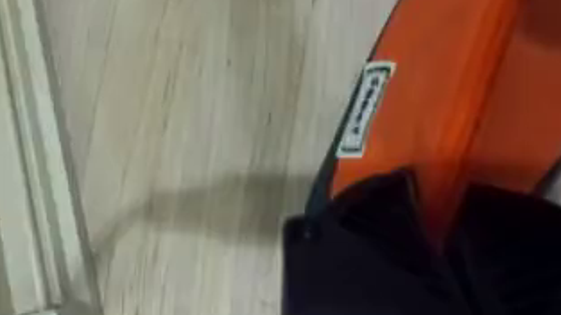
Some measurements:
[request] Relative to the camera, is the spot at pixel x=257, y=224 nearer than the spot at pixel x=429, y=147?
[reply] No
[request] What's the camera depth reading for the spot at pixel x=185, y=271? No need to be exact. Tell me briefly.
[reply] 11 inches.
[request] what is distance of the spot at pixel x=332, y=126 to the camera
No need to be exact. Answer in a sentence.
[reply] I'd estimate 11 inches.
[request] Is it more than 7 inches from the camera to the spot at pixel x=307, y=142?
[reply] Yes
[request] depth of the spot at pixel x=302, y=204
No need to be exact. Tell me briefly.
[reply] Approximately 11 inches.
